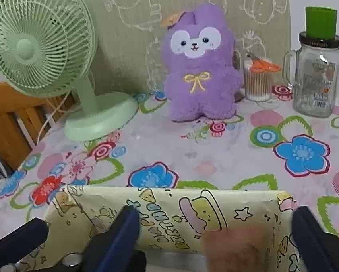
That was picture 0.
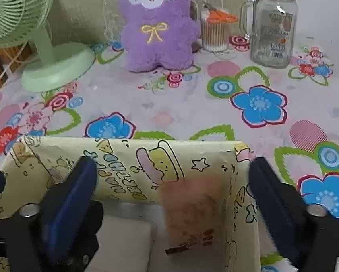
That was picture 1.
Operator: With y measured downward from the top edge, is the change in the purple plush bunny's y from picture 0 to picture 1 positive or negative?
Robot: negative
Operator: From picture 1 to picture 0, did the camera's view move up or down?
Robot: up
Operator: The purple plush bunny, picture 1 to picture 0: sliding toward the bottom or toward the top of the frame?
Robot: toward the bottom
